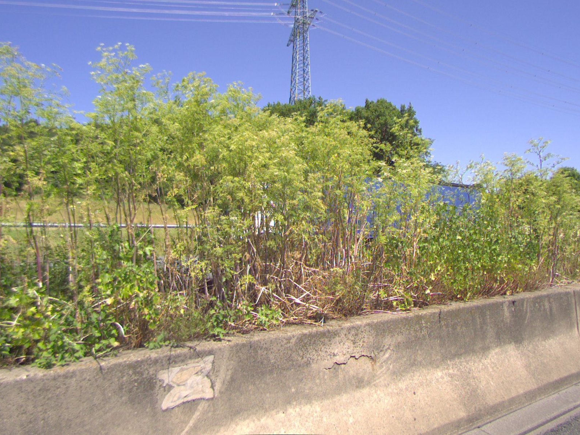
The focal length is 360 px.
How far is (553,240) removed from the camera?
422 cm

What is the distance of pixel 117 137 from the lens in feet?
6.54

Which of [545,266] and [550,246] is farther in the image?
[550,246]

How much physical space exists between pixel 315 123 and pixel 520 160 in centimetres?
278

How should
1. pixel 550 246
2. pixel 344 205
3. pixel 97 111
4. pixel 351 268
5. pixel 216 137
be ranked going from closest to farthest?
pixel 97 111 < pixel 216 137 < pixel 344 205 < pixel 351 268 < pixel 550 246

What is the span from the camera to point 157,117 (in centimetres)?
253

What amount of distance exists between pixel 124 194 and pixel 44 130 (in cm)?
56

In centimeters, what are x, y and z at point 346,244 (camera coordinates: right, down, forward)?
(57, 26, 365)

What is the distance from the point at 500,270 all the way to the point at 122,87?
356cm

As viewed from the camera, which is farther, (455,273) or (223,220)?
(455,273)

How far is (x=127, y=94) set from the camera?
2.29 meters

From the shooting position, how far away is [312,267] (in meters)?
3.58

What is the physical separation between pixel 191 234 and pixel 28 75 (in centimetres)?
127

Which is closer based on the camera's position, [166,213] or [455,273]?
[166,213]

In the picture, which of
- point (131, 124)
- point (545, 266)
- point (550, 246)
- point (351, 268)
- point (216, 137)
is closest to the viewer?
point (131, 124)

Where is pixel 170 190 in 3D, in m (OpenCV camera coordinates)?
(-0.82, -0.17, 2.42)

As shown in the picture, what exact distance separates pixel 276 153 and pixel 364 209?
899mm

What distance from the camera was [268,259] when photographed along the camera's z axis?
309 cm

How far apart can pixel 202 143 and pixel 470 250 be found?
8.88 ft

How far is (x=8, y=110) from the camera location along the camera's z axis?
1.71 metres

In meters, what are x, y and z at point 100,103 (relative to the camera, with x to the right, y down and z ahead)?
(-1.00, -0.58, 1.87)

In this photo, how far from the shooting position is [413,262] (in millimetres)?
3309

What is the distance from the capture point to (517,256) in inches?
161
